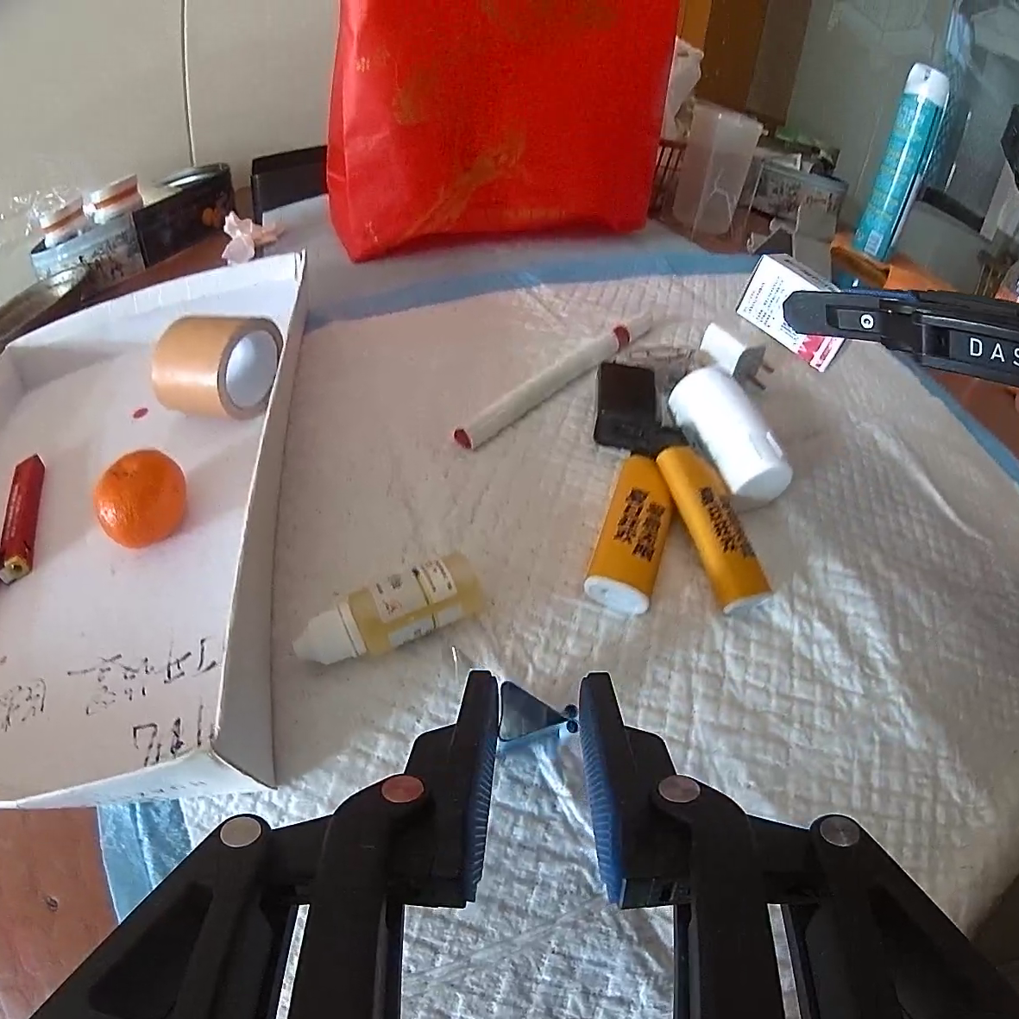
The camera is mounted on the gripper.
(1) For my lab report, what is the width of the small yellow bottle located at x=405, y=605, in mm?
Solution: about 21 millimeters
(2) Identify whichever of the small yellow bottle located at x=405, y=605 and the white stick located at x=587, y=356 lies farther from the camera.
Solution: the white stick
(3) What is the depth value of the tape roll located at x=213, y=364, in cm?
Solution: about 19 centimeters
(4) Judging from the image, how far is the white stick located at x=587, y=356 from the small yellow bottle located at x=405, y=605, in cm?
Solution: about 18 centimeters
